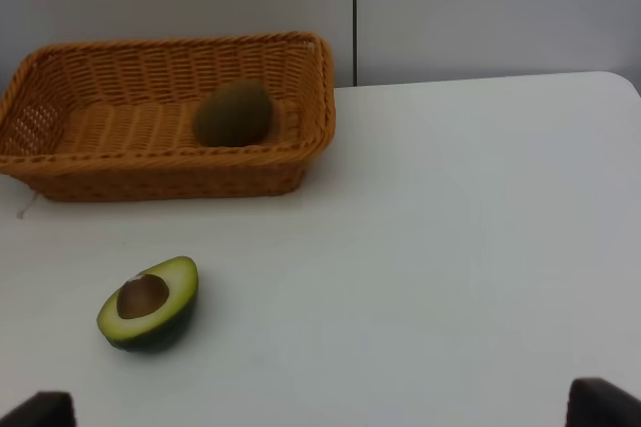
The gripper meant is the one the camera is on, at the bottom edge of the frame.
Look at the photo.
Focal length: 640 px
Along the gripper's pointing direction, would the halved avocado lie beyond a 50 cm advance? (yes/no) no
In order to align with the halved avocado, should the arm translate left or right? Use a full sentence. The lateral correction needed for the halved avocado is to the left.
